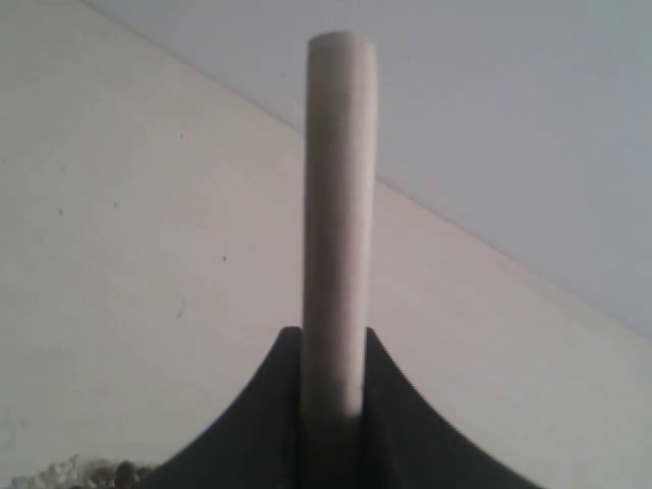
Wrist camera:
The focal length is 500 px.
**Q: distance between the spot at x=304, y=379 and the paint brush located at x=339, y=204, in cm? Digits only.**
3.1

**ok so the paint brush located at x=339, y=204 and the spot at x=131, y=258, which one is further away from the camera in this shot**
spot at x=131, y=258

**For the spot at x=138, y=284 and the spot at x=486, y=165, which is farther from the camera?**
spot at x=486, y=165

